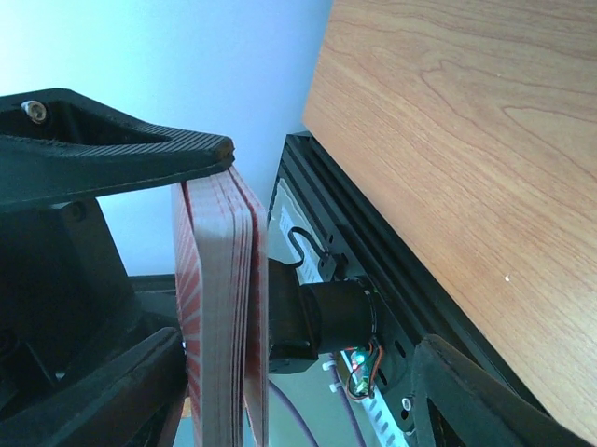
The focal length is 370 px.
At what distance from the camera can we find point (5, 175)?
0.080m

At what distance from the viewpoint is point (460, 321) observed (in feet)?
0.882

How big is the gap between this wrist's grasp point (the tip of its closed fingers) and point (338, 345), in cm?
23.0

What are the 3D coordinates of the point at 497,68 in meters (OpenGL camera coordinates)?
(0.122, 0.095, -0.221)

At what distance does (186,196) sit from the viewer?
80mm

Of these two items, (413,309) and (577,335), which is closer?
(577,335)

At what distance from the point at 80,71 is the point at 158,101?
8.8cm

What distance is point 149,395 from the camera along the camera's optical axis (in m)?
0.075

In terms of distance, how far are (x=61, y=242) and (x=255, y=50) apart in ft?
1.312

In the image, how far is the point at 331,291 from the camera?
317 millimetres

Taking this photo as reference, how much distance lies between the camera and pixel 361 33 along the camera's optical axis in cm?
35.9

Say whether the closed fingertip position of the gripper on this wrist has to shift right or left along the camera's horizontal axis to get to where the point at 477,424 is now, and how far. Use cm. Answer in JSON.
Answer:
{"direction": "right", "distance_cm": 3.0}

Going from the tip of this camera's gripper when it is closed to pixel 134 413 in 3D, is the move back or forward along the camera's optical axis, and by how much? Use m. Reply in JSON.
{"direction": "back", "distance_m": 0.025}

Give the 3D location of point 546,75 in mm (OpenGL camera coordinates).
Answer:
(133, 79, -195)

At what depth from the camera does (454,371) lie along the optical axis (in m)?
0.071

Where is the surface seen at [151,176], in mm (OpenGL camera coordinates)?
(-34, 11, -84)

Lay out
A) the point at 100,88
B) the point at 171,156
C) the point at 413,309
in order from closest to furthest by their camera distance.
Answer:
the point at 171,156
the point at 413,309
the point at 100,88

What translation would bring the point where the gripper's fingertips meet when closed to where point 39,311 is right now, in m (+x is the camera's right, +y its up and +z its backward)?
(-0.090, 0.004, -0.028)

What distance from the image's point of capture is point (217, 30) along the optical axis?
17.09 inches

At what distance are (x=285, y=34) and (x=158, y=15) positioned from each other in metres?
0.152

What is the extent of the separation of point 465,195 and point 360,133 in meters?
0.144

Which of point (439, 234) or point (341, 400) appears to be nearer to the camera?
point (439, 234)

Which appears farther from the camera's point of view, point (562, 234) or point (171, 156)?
point (562, 234)

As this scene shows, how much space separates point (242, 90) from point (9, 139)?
435 mm

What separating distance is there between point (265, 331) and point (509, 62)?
22.7 centimetres

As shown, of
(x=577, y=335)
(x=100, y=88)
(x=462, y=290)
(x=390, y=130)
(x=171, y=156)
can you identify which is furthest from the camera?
(x=100, y=88)

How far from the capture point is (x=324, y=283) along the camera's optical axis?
1.074ft
